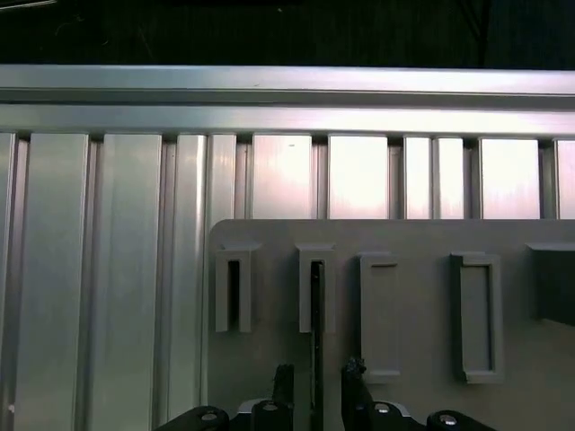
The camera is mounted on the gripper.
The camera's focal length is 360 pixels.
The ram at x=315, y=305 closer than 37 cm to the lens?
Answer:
Yes
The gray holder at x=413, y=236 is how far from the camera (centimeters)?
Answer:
About 17.5 cm
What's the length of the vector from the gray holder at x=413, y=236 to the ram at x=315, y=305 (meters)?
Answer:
About 0.061 m
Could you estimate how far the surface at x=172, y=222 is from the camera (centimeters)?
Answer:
About 18.4 cm
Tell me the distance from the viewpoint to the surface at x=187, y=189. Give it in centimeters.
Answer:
About 18.5 cm
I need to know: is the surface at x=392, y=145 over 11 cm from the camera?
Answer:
Yes
